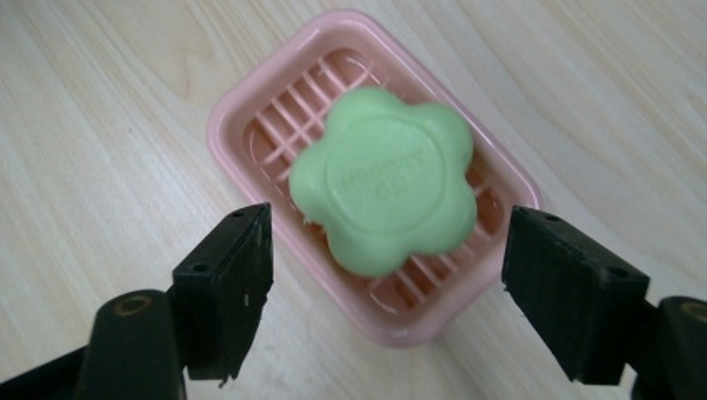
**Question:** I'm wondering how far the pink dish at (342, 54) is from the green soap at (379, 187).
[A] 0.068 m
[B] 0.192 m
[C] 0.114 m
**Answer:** A

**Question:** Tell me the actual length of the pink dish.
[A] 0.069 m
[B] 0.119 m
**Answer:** B

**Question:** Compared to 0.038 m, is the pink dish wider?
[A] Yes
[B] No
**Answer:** A

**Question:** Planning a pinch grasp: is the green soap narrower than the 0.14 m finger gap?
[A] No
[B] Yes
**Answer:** B

